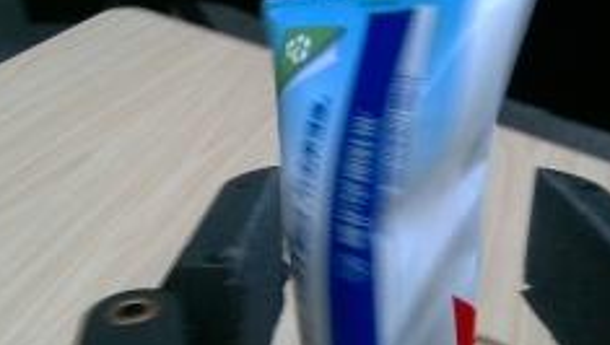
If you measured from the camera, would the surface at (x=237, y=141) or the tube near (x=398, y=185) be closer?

tube near (x=398, y=185)

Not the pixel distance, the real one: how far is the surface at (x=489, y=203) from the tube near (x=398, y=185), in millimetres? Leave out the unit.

266

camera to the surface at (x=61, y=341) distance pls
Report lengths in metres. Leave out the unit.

0.250

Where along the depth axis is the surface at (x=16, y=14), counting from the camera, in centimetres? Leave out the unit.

185.5

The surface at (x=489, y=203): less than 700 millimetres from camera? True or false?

true

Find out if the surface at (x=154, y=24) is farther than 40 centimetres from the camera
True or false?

true

